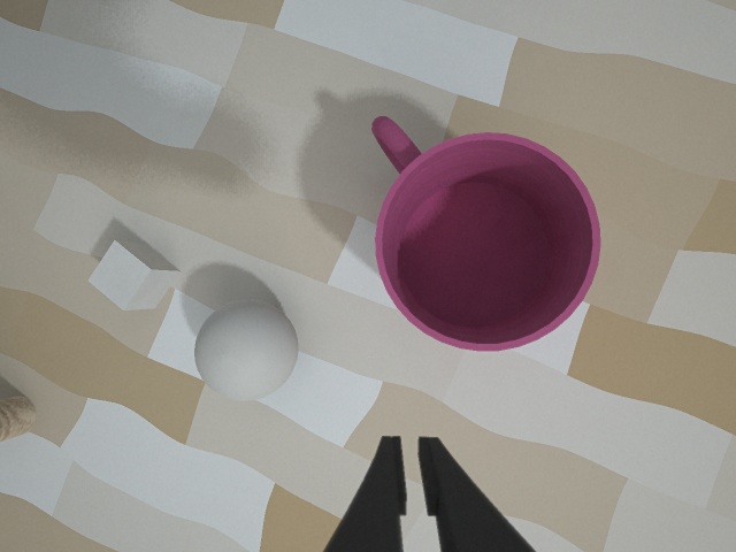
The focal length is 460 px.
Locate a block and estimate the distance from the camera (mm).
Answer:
[133,276], 271 mm

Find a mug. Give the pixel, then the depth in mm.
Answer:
[484,238], 263 mm

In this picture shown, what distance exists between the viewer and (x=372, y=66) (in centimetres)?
28.1

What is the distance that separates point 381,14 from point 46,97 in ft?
0.78

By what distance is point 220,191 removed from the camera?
29.6 centimetres

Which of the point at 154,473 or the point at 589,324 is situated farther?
the point at 154,473

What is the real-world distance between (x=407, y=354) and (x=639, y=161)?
0.17 m

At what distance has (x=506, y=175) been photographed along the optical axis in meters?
0.24

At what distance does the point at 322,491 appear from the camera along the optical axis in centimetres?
28.0

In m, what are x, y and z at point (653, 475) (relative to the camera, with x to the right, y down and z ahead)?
(0.156, 0.109, 0.250)

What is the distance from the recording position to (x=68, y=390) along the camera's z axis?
1.020ft

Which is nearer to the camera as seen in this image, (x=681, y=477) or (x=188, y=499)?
(x=681, y=477)

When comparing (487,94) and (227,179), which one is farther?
(227,179)

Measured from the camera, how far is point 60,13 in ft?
1.05

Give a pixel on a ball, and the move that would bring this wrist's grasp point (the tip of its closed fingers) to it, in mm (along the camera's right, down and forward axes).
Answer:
(246, 350), offset (-72, -4, 119)

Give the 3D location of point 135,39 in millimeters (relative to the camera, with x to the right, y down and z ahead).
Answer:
(-157, -159, 309)

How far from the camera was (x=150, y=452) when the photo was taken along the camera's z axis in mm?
300

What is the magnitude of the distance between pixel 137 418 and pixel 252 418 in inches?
3.16

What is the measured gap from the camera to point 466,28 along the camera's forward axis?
0.892 feet

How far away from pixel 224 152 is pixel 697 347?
0.981 feet
